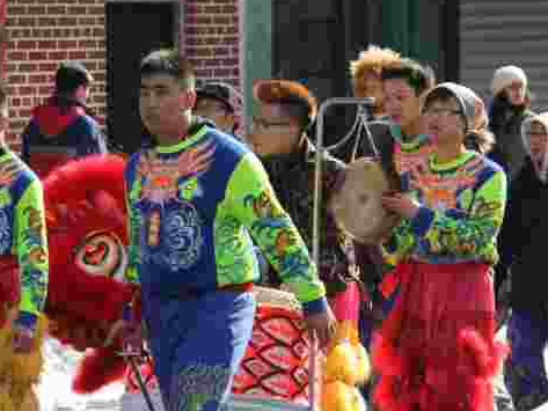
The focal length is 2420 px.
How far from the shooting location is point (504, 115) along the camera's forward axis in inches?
699

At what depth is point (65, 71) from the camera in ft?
52.7

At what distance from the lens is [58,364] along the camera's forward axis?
49.2ft

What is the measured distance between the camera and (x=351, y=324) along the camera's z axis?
36.7 ft

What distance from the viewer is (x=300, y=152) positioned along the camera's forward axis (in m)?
11.1

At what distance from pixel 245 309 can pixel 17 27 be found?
34.1ft

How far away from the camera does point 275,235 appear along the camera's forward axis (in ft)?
30.8

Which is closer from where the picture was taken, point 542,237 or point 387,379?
point 387,379

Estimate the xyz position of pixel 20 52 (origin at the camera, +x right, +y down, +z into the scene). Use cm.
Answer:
(-206, -124, 1959)

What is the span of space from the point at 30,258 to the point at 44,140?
6090 millimetres

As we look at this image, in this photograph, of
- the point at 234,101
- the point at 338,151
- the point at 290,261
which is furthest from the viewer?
the point at 338,151

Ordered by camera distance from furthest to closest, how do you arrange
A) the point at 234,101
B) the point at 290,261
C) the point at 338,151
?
the point at 338,151 > the point at 234,101 > the point at 290,261

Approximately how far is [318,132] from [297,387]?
43.7 inches

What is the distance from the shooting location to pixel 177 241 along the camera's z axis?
9.44m

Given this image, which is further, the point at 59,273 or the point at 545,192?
the point at 545,192

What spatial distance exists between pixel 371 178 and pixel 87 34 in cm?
996

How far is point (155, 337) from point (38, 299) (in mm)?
832

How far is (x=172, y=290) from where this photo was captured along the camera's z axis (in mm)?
9451

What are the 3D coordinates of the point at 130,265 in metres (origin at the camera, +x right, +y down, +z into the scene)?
(-0.59, 0.25, 9.86)

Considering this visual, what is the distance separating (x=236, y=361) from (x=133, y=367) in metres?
0.80

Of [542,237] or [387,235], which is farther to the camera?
[542,237]

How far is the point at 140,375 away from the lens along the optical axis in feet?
33.9

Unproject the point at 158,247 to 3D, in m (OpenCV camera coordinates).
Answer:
(-0.45, 0.16, 9.48)
